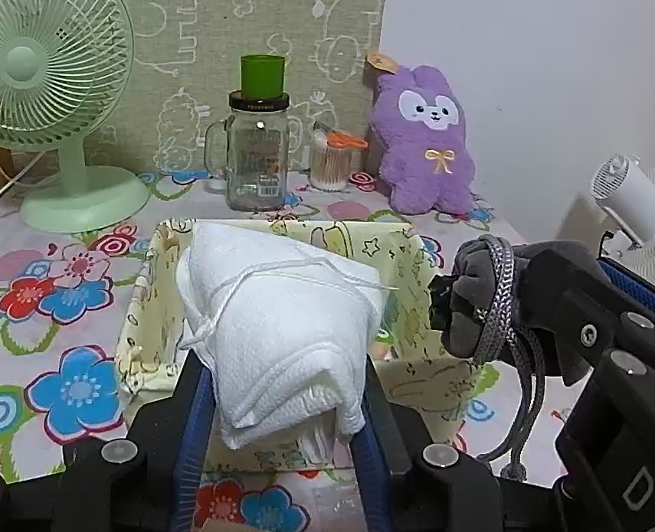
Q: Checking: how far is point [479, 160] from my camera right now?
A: 764 millimeters
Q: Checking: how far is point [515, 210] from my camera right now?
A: 833 millimeters
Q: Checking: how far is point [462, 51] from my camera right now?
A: 656 millimeters
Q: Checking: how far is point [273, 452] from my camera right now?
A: 253 millimeters
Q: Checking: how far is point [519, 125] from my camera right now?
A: 743 millimeters
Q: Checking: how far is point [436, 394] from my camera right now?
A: 247 millimeters
